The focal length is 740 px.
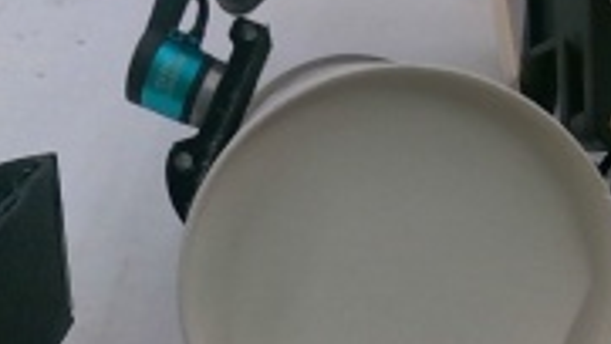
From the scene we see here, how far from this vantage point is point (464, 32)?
38.2 centimetres

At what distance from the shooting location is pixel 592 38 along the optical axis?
0.142 meters

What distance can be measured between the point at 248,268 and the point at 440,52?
30.2 cm

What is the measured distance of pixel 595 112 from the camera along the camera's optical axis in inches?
5.52

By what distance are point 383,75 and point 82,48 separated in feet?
0.870

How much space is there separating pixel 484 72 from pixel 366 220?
29.2 centimetres

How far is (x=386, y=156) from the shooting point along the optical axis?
0.084 metres

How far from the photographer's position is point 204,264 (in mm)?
83

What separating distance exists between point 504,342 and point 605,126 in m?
0.070

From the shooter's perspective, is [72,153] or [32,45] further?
[32,45]

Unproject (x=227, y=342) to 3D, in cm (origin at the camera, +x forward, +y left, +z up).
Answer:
(8.3, 0.9, -1.9)

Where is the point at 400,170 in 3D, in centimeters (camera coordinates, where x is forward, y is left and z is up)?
(8.4, -1.1, 0.0)

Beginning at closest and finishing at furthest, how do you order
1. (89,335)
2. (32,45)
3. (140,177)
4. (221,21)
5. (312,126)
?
(312,126) → (89,335) → (140,177) → (32,45) → (221,21)

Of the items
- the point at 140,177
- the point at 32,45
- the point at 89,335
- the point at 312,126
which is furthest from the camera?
the point at 32,45

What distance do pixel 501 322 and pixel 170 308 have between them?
170mm

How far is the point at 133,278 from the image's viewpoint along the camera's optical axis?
24.4 centimetres

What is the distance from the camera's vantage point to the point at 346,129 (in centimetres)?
8.4

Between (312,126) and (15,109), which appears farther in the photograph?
(15,109)

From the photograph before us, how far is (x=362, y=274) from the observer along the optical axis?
84mm

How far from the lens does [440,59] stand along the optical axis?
0.362 meters

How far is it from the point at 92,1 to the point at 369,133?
296 millimetres

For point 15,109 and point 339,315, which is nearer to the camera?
point 339,315

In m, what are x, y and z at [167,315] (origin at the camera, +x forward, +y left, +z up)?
(0.236, 0.045, -0.047)
